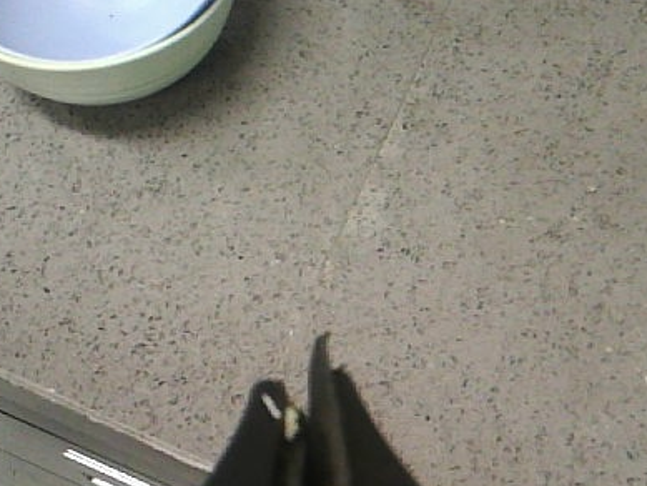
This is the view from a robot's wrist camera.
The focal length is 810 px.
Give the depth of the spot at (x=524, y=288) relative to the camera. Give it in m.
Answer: 0.331
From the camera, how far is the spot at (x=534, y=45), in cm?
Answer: 39.3
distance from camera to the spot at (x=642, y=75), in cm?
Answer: 38.4
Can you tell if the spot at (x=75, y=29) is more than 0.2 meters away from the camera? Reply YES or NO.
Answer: YES
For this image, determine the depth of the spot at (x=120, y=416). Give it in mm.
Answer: 305
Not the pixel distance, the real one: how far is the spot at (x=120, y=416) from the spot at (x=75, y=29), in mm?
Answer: 180
